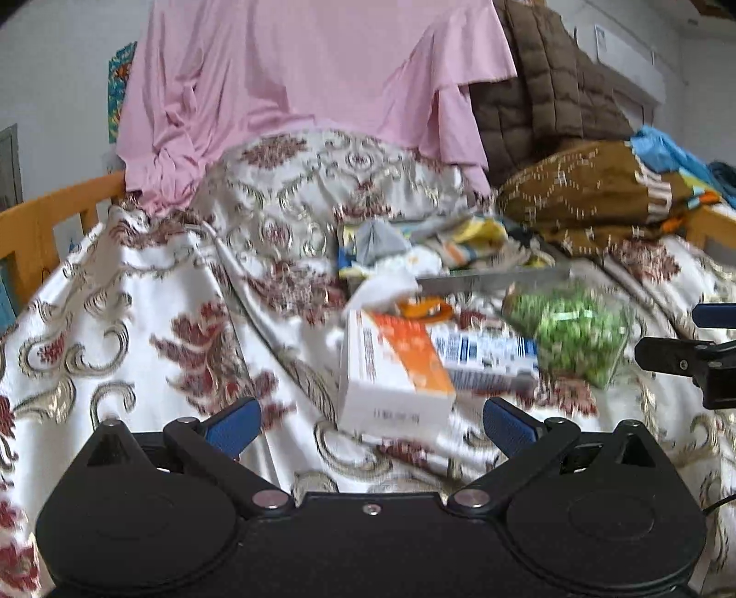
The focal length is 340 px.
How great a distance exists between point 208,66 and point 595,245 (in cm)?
111.0

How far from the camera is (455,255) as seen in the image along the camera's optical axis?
480 mm

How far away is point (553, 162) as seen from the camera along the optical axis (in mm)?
596

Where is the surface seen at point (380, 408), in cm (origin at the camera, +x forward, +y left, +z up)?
(21.7, -0.5, -5.9)

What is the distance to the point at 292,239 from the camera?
545 mm

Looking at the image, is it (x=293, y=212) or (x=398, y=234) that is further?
(x=293, y=212)

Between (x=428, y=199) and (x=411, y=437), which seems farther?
(x=428, y=199)

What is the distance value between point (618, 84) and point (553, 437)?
2064 millimetres

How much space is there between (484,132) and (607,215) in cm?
47.5

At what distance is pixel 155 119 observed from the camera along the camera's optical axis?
758mm

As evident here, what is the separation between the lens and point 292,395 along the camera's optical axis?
0.249 meters

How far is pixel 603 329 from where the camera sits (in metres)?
0.290

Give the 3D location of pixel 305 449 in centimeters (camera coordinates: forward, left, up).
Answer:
(20.0, 4.1, -8.2)

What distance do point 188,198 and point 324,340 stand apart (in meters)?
0.566

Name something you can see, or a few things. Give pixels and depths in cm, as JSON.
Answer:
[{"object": "patterned bedspread", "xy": [138, 322], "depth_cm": 22.8}, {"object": "low tray", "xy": [492, 281], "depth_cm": 44.3}]

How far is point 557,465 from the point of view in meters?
0.071

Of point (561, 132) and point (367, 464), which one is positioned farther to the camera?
point (561, 132)

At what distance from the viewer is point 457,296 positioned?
0.445m
